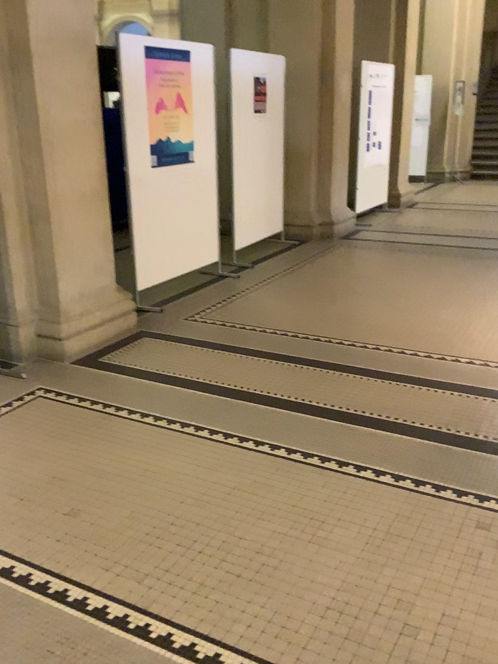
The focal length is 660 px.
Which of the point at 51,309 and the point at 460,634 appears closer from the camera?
the point at 460,634

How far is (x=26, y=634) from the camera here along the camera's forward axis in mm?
1924

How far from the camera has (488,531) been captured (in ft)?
7.68

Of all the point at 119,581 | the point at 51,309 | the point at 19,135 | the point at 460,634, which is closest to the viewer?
the point at 460,634

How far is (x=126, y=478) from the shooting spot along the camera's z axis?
2.74 m

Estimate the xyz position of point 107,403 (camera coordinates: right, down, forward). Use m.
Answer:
(-0.74, 0.37, 3.45)

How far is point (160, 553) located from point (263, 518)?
410 millimetres

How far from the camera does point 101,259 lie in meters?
4.29

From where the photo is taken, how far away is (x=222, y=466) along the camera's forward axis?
112 inches

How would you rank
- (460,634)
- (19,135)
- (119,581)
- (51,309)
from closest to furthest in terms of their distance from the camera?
(460,634)
(119,581)
(19,135)
(51,309)

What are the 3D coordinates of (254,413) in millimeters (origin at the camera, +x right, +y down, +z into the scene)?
(26, 406, 3333)

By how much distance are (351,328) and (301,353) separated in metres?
0.58

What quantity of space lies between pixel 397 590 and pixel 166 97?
13.1ft

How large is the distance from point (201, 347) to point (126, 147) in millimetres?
1642

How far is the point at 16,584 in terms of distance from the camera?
2.13m

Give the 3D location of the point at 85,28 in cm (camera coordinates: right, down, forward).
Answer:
(-97, -179, 389)

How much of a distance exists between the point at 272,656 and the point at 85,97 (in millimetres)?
3316

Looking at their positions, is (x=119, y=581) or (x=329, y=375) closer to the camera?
(x=119, y=581)

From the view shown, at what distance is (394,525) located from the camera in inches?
94.6

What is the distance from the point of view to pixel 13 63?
3588mm

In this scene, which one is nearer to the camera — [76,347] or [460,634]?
[460,634]

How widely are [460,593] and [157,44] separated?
13.9 feet

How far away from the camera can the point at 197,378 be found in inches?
149
